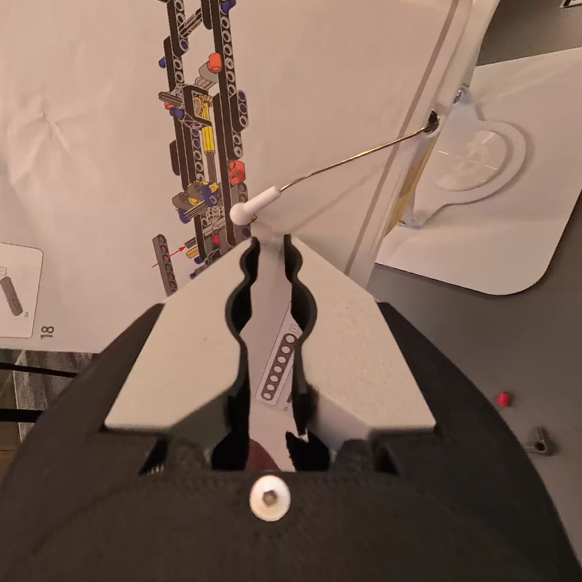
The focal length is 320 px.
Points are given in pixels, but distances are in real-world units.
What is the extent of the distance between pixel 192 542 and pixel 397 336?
0.062 metres

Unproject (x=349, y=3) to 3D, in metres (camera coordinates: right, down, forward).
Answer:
(0.024, -0.119, 0.129)

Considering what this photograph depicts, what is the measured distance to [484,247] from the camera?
0.279 metres

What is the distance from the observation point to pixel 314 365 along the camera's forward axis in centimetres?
7.7

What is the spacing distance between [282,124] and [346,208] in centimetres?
4.7

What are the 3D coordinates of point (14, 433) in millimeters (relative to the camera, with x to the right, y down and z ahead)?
(-2326, 1190, 2647)

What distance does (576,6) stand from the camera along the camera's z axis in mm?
296

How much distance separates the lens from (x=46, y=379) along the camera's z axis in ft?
8.880

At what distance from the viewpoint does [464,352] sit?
26.7 cm

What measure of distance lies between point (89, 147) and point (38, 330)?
107 millimetres

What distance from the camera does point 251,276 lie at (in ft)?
0.415

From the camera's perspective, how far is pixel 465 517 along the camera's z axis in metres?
0.051

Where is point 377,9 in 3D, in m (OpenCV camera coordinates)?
(0.035, -0.116, 0.129)

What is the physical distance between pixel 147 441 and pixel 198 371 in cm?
1.7

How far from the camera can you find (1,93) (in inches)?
5.53

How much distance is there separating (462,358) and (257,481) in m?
0.256

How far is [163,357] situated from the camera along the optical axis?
3.02 inches
